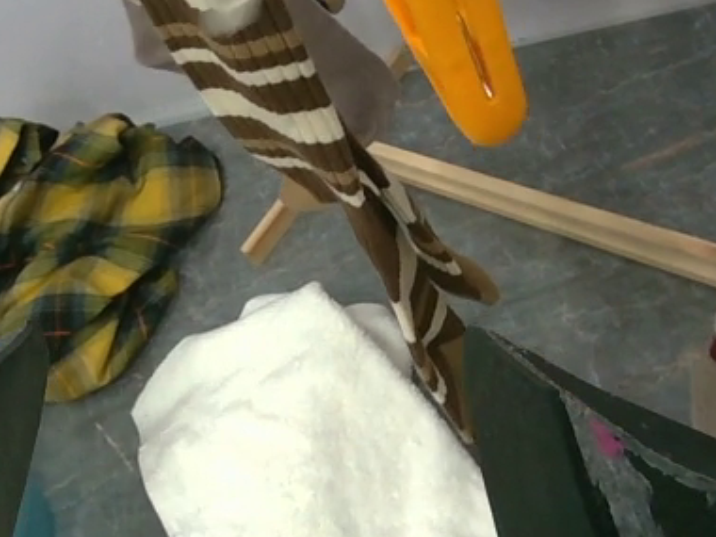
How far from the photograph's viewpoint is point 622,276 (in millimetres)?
567

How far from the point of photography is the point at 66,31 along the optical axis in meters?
0.78

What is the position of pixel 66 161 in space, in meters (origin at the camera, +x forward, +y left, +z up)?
(0.699, 0.289, 0.106)

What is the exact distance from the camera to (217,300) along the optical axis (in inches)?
26.90

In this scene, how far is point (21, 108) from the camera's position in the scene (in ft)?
2.94

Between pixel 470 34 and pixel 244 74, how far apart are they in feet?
0.44

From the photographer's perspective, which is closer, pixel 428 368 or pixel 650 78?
pixel 428 368

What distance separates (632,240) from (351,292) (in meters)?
0.22

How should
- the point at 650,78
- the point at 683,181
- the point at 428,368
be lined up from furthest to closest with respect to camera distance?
1. the point at 650,78
2. the point at 683,181
3. the point at 428,368

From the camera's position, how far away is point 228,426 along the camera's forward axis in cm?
55.0

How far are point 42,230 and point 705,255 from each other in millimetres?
577

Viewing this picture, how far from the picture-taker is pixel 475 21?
0.460 ft

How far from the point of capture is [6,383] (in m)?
0.12

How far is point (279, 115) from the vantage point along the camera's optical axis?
0.27 meters

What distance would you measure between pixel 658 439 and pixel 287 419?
0.46 metres

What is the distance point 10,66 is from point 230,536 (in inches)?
24.94

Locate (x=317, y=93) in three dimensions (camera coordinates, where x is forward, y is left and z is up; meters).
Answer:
(0.256, 0.014, 0.061)

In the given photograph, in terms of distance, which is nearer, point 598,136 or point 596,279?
point 596,279

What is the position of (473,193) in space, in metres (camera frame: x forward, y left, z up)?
(0.623, -0.094, 0.063)

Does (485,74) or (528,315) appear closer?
(485,74)

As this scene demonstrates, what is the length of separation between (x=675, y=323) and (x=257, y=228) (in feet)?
1.15

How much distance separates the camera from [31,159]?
0.80 metres

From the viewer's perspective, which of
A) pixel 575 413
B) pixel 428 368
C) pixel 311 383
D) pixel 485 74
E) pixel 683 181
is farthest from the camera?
pixel 683 181
